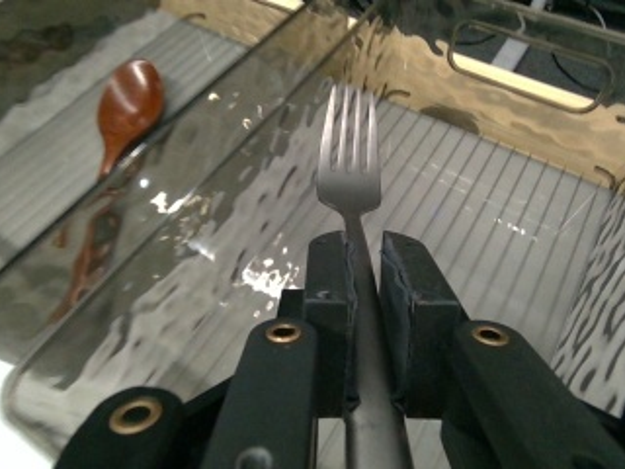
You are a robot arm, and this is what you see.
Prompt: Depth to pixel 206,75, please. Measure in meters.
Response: 0.305 m

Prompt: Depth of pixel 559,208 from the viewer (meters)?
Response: 0.232 m

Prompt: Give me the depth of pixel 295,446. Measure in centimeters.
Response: 4.8 cm

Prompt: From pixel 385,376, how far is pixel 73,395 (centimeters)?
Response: 11.5 cm

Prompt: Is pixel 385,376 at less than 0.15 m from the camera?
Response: yes

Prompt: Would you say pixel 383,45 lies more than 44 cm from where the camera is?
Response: no

